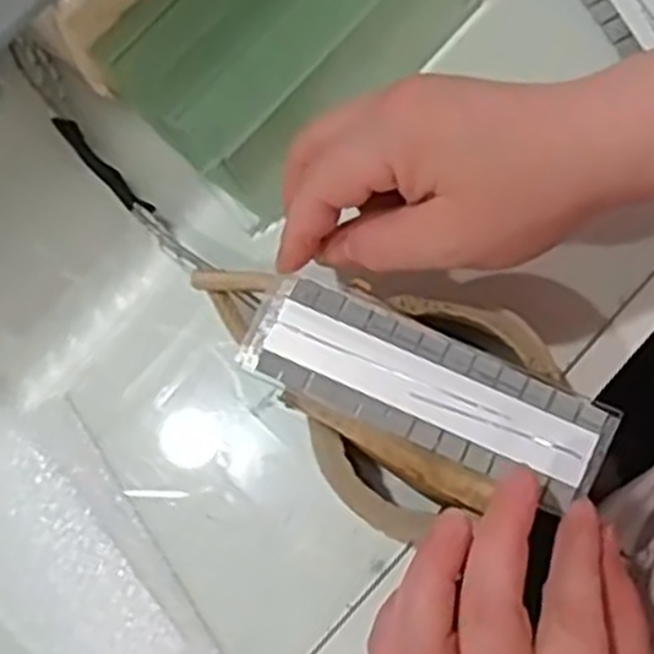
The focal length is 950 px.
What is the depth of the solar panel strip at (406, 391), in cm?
35.0
